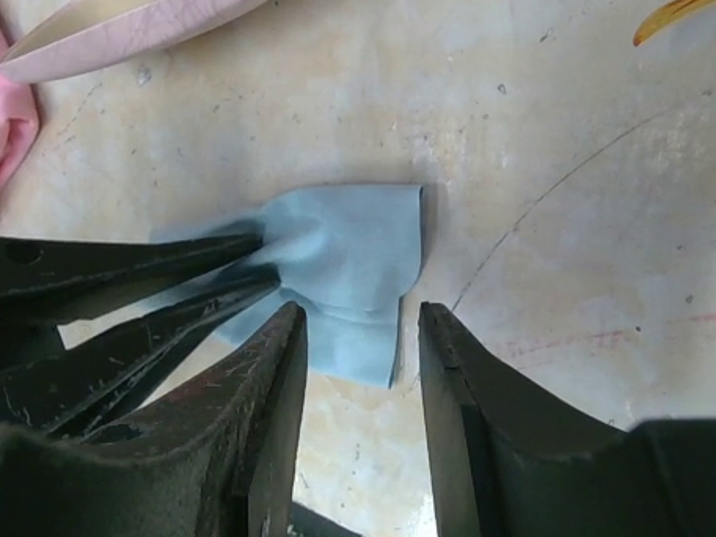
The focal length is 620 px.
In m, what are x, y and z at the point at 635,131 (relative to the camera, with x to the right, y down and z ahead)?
(0.068, -0.033, 0.145)

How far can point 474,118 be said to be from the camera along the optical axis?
0.559 ft

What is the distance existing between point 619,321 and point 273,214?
0.391 feet

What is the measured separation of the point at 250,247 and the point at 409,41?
91mm

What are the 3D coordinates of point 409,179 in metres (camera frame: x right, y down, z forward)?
(0.016, -0.027, 0.187)

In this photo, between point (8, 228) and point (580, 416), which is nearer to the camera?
point (580, 416)

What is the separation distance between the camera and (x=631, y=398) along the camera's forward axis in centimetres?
15.8

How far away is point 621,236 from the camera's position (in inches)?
5.98

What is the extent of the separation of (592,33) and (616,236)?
0.167ft

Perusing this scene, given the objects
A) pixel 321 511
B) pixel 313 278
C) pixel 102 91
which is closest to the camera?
pixel 313 278

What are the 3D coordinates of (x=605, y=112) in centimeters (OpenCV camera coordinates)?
(6.2, -3.9, 14.9)

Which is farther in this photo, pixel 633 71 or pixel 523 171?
pixel 523 171

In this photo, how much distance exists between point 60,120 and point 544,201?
0.250 metres

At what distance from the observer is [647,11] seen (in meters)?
0.138

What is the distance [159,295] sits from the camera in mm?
229

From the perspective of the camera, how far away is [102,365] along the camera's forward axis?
17.3 cm

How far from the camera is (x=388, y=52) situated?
0.184 metres

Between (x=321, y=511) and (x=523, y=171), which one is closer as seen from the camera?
(x=523, y=171)

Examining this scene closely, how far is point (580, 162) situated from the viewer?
0.508 feet

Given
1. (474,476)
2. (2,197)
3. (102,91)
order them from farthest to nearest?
(2,197), (102,91), (474,476)

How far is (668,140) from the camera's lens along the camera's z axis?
0.141 m

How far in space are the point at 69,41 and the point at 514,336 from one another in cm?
16.5

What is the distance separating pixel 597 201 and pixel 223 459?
0.397ft
